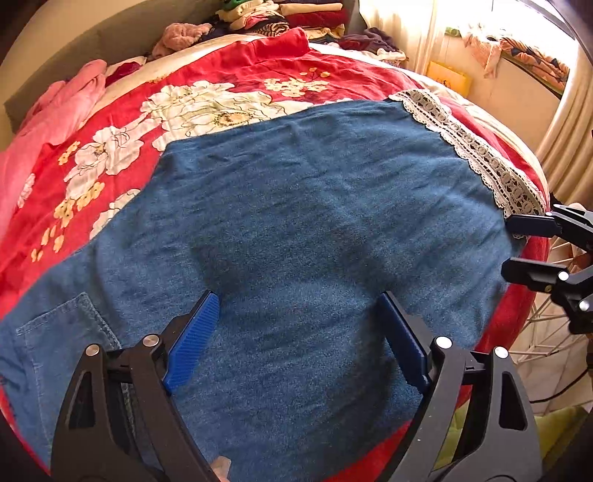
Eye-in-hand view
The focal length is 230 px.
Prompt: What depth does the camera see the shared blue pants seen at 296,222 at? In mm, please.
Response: About 127 mm.

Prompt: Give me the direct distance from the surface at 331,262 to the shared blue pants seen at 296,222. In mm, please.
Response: About 29 mm.

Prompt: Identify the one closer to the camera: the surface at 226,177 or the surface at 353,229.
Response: The surface at 353,229.

